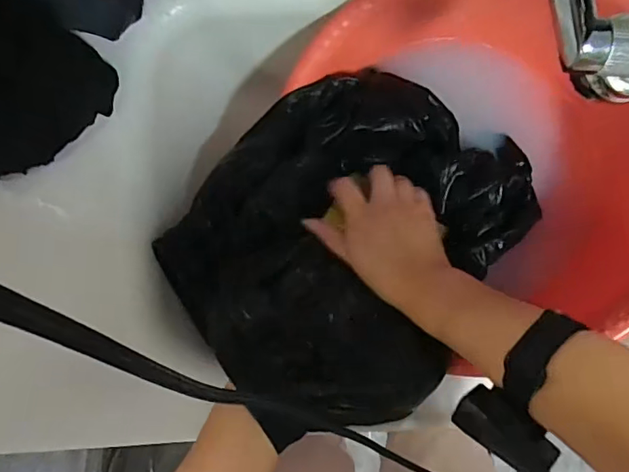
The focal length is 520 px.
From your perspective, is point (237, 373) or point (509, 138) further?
point (509, 138)

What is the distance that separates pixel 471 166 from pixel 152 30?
31.1 centimetres

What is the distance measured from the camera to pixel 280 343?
39.6 centimetres

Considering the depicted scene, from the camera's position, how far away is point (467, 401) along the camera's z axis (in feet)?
1.211

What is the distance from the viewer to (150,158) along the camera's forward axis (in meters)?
0.478

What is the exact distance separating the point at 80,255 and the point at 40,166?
84mm

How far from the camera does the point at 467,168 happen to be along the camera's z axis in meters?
0.473

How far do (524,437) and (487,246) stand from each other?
7.40 inches

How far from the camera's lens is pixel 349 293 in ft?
1.444

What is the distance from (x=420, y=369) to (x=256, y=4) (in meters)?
0.361

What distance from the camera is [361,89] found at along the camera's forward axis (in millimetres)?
492

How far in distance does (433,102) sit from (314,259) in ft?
0.639

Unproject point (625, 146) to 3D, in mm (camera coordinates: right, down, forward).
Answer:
(272, -78, 443)

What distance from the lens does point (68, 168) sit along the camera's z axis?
0.449 meters

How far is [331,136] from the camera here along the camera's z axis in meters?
0.476

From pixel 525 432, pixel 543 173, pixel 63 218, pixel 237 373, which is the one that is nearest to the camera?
pixel 525 432

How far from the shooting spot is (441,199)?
0.482m

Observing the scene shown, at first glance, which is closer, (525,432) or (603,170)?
(525,432)

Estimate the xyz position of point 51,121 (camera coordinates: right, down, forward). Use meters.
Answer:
(-0.224, -0.098, 0.447)

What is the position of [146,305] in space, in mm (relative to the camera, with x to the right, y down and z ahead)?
(-148, 61, 460)

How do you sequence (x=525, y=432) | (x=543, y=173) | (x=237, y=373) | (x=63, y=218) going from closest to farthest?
(x=525, y=432), (x=237, y=373), (x=63, y=218), (x=543, y=173)

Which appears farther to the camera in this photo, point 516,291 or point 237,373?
point 516,291

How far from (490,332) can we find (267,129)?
25.9 cm
